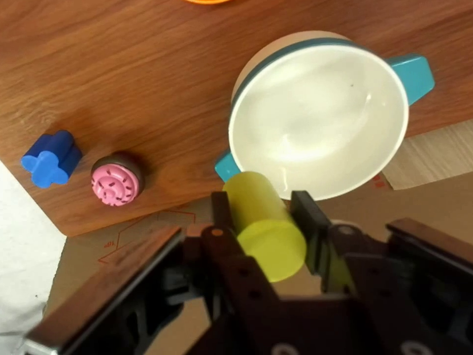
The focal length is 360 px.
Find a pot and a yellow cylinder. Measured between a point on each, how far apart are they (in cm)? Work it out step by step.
Pot: pixel (318, 114), depth ≈ 31.5 cm
Yellow cylinder: pixel (264, 231), depth ≈ 13.4 cm
Offset across the image ≈ 11.0 cm
Depth offset = 31.5 − 13.4 = 18.1 cm
Straight-line distance = √(offset across the image² + depth offset²) = √(11.0² + 18.1²) = 21.2 cm
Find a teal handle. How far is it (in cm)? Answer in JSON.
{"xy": [225, 166], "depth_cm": 28.4}
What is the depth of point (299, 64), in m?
0.294
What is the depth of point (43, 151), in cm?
31.6
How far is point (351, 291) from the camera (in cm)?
9.0
